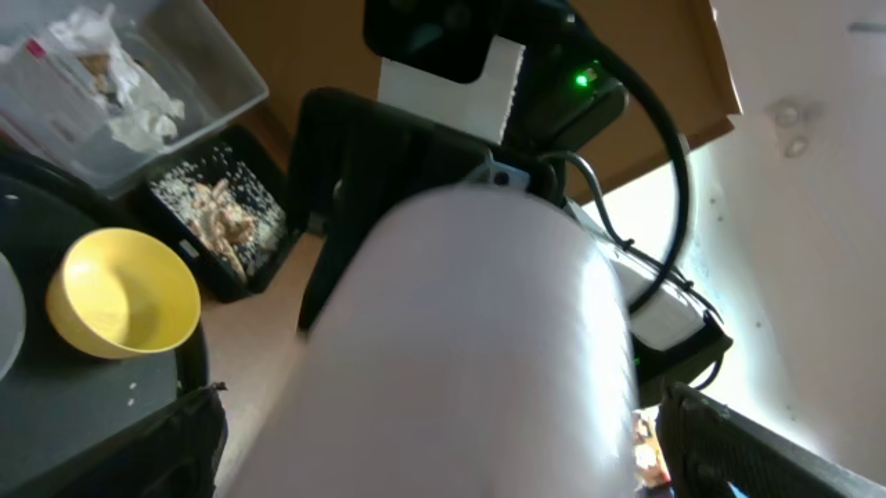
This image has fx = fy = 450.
How far in the gripper's pointing direction does the yellow bowl at (125, 295) lie beyond the fingertips? Report lengths in centimetres. -> 29.1
Which way to the yellow bowl at (125, 295) from the tool tip, left or right? -> left
